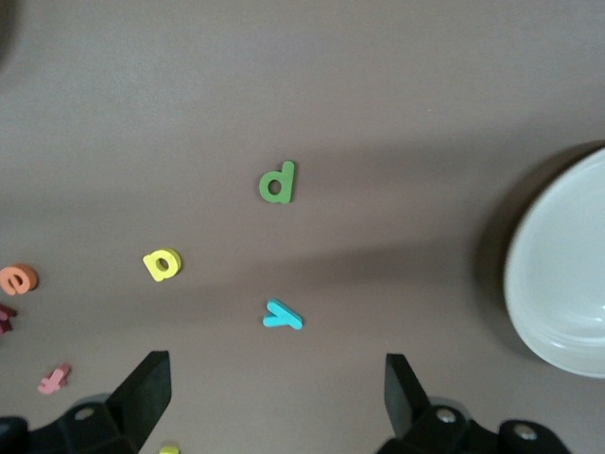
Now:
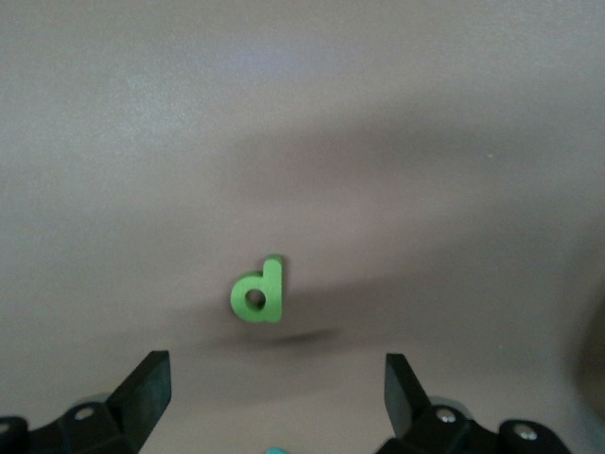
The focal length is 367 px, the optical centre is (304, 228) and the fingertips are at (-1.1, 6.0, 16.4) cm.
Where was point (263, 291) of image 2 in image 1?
[281, 182]
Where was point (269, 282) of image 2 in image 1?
[285, 176]
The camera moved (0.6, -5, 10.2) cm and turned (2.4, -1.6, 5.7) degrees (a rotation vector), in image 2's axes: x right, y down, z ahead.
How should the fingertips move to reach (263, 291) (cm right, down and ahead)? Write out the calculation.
Same point in image 1: (281, 182)
Lens distortion: small
With the camera's turn undone = (281, 182) rotated by (-2.4, 1.6, -5.7) degrees = (288, 200)
Disparity in y = 200 - 291 = -91 px
Pixels from centre = 200 - 228 = -28 px
Depth = (focal length * move down - pixels from centre * move ahead) / disparity = (367 * (-5) - (-28) * 10.2) / (-91) = (-1835 - (-285.6)) / (-91) = -1549.4 / (-91) = 17.0 cm
Right of the camera = (x - centre x) * depth / focal length = (263 - 304) * 17.0 / 367 = -1.9 cm
Down from the camera = (y - centre y) * depth / focal length = (291 - 228) * 17.0 / 367 = 2.9 cm
From the fingertips = (right, down, depth) - fingertips = (-1.9, 2.9, 17.0) - (-1.1, 6.0, 16.4) = (-0.8, -3.1, 0.6) cm
Between the fingers? no
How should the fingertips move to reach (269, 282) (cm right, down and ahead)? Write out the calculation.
Same point in image 1: (285, 176)
Lens distortion: small
With the camera's turn undone = (285, 176) rotated by (-2.4, 1.6, -5.7) degrees = (291, 193)
Disparity in y = 193 - 282 = -89 px
Pixels from centre = 193 - 228 = -35 px
Depth = (focal length * move down - pixels from centre * move ahead) / disparity = (367 * (-5) - (-35) * 10.2) / (-89) = (-1835 - (-357)) / (-89) = -1478 / (-89) = 16.6 cm
Right of the camera = (x - centre x) * depth / focal length = (269 - 304) * 16.6 / 367 = -1.6 cm
Down from the camera = (y - centre y) * depth / focal length = (282 - 228) * 16.6 / 367 = 2.4 cm
From the fingertips = (right, down, depth) - fingertips = (-1.6, 2.4, 16.6) - (-1.1, 6.0, 16.4) = (-0.5, -3.6, 0.2) cm
Between the fingers? no
